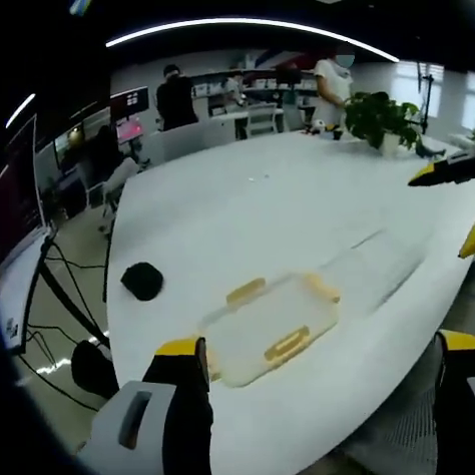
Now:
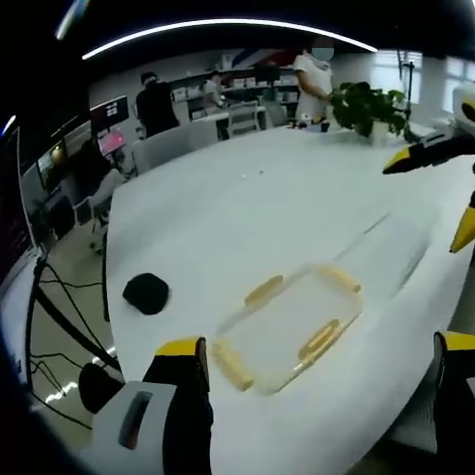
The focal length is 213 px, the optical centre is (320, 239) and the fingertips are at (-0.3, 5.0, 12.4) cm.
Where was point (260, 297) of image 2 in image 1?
[241, 297]
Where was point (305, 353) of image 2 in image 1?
[272, 355]
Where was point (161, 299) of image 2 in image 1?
[155, 288]
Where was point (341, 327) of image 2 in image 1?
[312, 335]
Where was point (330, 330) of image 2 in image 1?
[298, 337]
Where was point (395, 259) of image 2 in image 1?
[380, 274]
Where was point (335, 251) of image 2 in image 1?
[320, 261]
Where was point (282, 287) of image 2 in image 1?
[264, 290]
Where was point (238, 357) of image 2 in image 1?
[211, 350]
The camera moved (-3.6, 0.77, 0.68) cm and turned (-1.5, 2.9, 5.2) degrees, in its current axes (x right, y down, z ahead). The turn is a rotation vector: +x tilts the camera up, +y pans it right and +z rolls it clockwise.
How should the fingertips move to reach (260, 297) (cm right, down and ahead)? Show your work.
Same point in image 1: (241, 297)
Lens distortion: too large to triangulate
Depth by eye ≈ 26.4 cm
Right of the camera ≈ -7.9 cm
Down from the camera ≈ 7.5 cm
Offset = (right, down, depth) - fingertips = (-7.9, 7.5, 26.4) - (-0.3, 5.0, 12.4) = (-7.6, 2.5, 14.0) cm
Between the fingers? no
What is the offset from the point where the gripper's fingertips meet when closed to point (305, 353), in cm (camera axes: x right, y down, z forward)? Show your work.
Same point in image 1: (272, 355)
Lens distortion: too large to triangulate
Depth by eye ≈ 19.7 cm
Right of the camera ≈ -1.5 cm
Down from the camera ≈ 11.7 cm
Offset = (right, down, depth) - fingertips = (-1.5, 11.7, 19.7) - (-0.3, 5.0, 12.4) = (-1.2, 6.7, 7.3) cm
Between the fingers? no
